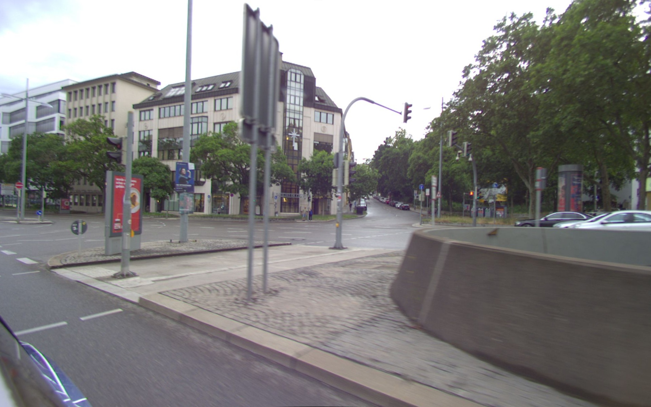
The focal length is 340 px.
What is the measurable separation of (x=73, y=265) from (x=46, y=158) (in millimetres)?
61603

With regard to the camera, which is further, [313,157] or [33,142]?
[33,142]

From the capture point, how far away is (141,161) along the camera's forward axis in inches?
1922

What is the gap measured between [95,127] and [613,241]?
63890mm

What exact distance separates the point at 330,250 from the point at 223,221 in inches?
1154

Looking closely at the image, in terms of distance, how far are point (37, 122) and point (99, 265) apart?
9367cm

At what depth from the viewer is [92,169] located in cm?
5353

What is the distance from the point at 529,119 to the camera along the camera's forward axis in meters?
28.5

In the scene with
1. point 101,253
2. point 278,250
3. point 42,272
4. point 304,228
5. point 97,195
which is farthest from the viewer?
point 97,195

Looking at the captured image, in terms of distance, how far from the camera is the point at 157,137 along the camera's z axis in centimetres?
5722

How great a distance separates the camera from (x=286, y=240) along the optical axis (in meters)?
16.5

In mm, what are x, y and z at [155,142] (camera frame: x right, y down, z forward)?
(-28048, -9789, 57388)

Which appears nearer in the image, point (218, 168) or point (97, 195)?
point (218, 168)

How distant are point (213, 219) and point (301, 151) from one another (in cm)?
1985

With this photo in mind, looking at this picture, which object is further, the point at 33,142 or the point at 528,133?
the point at 33,142

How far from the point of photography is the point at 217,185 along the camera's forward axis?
167 feet

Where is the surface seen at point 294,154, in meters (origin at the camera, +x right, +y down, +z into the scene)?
(-4.35, -7.77, 55.93)

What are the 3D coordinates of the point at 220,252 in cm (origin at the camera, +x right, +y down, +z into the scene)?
(-343, 166, 1155)

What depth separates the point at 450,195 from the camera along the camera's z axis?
55.8m

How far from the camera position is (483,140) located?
1154 inches

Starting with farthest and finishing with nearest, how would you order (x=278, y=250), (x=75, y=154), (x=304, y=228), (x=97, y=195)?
(x=97, y=195) > (x=75, y=154) > (x=304, y=228) > (x=278, y=250)

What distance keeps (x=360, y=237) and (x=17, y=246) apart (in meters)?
15.0

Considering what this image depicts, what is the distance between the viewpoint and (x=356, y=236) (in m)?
19.0
